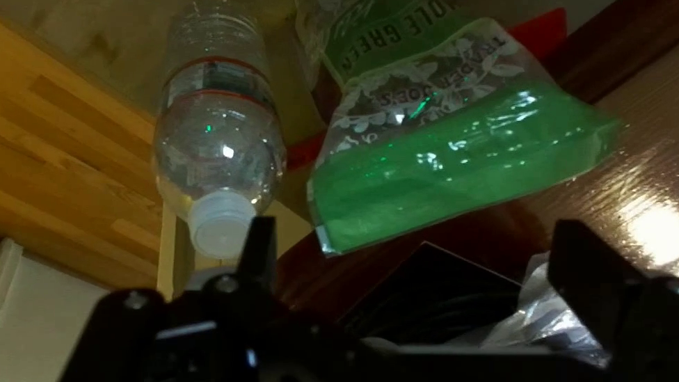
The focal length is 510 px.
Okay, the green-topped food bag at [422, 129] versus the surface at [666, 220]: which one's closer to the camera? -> the green-topped food bag at [422, 129]
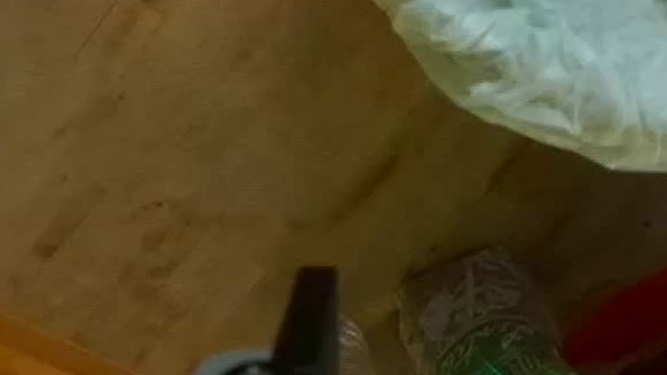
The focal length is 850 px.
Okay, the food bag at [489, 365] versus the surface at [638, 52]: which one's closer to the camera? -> the surface at [638, 52]
